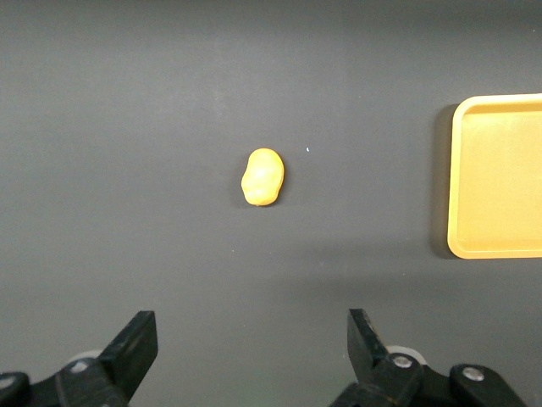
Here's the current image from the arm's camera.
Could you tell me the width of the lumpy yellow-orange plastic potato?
6.2 centimeters.

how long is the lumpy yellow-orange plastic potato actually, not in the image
9.2 centimeters.

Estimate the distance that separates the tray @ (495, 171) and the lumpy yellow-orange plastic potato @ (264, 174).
39.0 centimeters.

